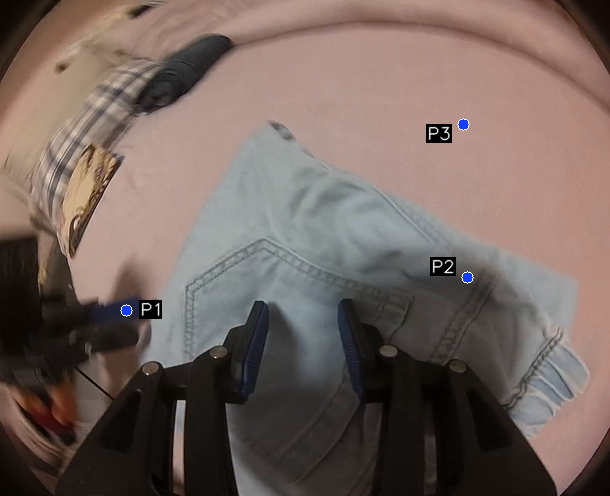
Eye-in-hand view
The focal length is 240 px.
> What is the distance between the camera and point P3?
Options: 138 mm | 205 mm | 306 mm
138 mm
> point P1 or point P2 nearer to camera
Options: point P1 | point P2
point P2
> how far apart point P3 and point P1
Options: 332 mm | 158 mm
332 mm
